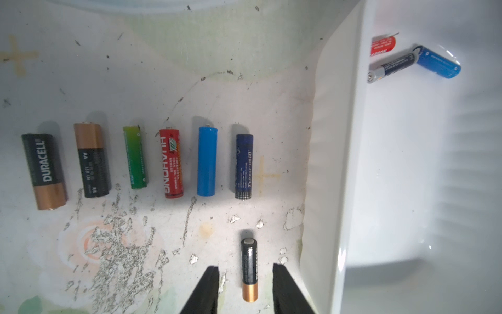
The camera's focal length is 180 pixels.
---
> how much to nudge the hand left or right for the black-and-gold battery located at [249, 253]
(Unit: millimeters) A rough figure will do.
Right by 3 millimetres
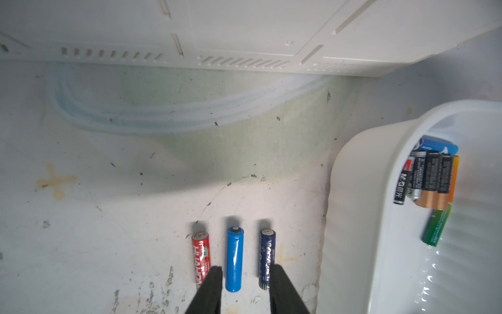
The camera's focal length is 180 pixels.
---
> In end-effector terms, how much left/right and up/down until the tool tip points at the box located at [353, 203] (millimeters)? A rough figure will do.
Right by 73 millimetres / up by 12 millimetres
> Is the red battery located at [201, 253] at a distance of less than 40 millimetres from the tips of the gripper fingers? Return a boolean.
False
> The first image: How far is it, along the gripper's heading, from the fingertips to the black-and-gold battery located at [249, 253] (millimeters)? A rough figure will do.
35 millimetres
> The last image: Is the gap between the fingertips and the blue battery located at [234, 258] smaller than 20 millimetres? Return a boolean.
False
